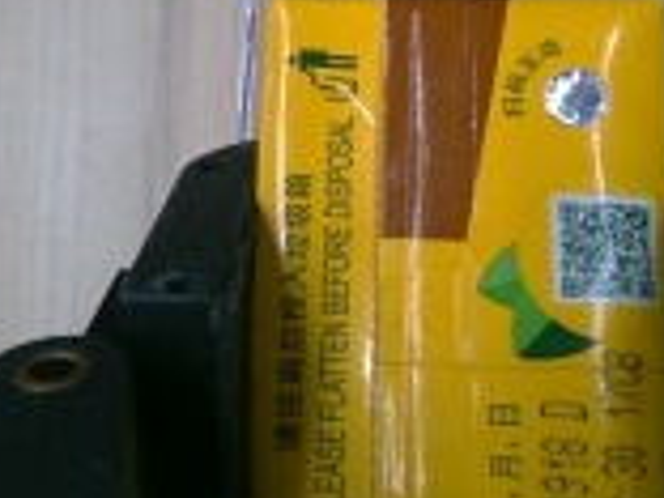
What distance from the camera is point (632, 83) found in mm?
76

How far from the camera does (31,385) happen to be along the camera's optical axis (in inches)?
2.63

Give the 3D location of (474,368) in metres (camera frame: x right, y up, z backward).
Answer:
(0.012, -0.009, -0.076)

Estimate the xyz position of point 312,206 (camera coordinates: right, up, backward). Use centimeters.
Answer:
(-0.2, 0.4, -7.8)

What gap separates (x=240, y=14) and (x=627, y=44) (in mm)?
176

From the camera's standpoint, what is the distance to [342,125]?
0.077 meters

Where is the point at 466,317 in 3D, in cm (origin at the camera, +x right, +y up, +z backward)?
(1.1, -0.5, -7.6)

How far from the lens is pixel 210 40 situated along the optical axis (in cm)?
23.9

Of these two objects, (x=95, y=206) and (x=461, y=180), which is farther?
(x=95, y=206)

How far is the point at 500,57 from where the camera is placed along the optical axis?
76 mm

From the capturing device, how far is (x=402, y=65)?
0.251 feet

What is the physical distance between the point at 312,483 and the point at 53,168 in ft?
0.579

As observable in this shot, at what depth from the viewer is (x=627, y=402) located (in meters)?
0.076

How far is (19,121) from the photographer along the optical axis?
23.7 centimetres

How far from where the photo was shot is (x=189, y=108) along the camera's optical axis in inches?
9.28

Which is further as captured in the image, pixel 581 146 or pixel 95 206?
pixel 95 206

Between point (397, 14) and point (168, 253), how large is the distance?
1.09 inches

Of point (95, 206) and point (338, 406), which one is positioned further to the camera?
point (95, 206)

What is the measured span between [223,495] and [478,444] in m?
0.021
